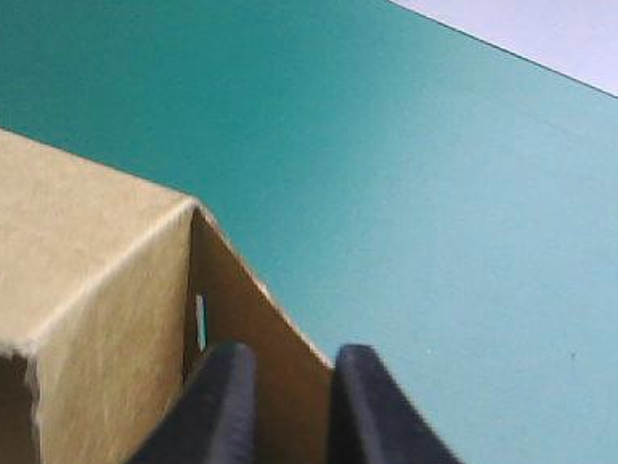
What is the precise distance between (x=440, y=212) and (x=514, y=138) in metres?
0.087

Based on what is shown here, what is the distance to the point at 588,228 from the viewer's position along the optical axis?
19.54 inches

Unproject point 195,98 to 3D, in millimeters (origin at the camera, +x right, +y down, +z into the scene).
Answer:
(-77, -90, 530)

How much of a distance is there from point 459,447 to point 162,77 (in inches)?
12.05

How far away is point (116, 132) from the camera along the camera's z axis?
50.7cm

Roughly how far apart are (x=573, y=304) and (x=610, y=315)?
0.021 metres

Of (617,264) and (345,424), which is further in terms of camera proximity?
(617,264)

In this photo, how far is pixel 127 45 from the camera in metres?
0.553

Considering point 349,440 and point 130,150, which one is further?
point 130,150

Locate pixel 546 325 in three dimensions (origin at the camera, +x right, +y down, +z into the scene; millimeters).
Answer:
(133, 52, 454)

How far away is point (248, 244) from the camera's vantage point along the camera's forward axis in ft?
1.531

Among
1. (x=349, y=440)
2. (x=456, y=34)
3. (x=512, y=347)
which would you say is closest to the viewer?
(x=349, y=440)

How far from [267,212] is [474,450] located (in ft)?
0.582

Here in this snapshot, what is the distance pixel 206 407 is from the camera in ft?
0.319

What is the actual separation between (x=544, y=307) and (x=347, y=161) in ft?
0.489

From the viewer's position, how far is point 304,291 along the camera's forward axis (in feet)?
1.482

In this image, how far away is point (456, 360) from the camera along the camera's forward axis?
436mm

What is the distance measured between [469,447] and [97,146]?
0.930 ft

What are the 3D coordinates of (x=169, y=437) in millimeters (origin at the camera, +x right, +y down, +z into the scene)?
(-16, 23, 91)

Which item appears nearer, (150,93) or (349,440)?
(349,440)

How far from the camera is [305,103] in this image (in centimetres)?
53.7

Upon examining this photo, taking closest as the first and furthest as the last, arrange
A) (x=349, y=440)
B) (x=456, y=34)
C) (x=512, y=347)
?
(x=349, y=440) → (x=512, y=347) → (x=456, y=34)

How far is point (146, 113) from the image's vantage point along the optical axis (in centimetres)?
51.8
